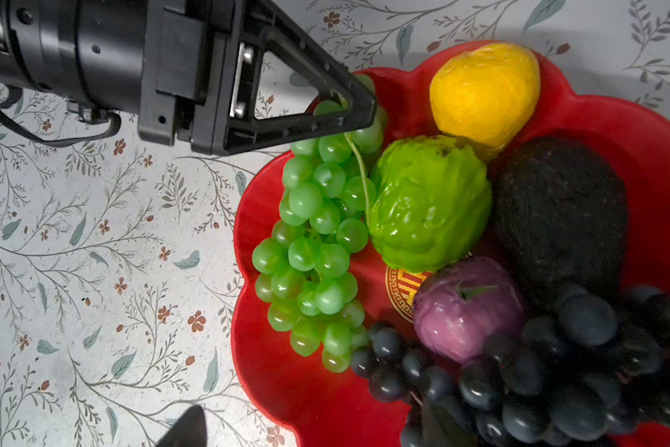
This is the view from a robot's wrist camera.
Suppose an object were set at the exact midpoint of the black avocado and the bright green bumpy fruit near (x=429, y=214). Would it show up left of the black avocado in the image?
A. no
B. yes
B
In a mirrored copy of this image, which would be further left, the black avocado or the bright green bumpy fruit near (x=429, y=214)?
A. the black avocado
B. the bright green bumpy fruit
A
